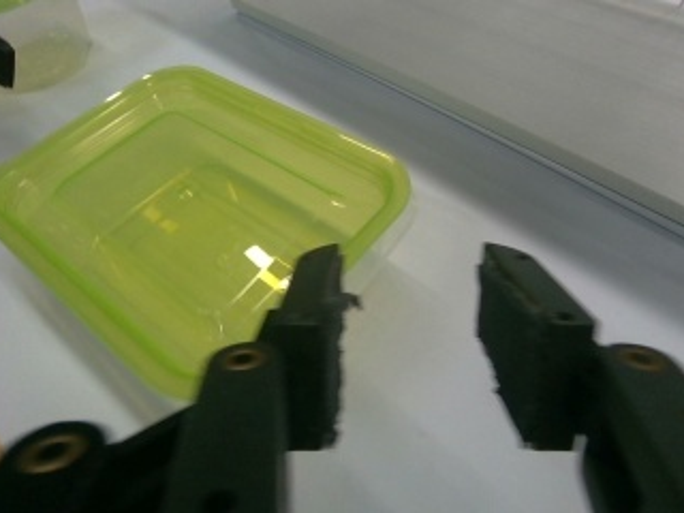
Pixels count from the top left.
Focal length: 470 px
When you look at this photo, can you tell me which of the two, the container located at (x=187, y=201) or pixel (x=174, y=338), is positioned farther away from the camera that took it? container located at (x=187, y=201)
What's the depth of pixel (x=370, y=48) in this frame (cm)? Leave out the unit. 27.7
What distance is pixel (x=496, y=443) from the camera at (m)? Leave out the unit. 0.157
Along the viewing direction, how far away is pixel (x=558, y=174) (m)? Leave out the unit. 0.220
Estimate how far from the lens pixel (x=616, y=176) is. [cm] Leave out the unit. 19.6
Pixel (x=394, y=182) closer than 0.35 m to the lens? yes
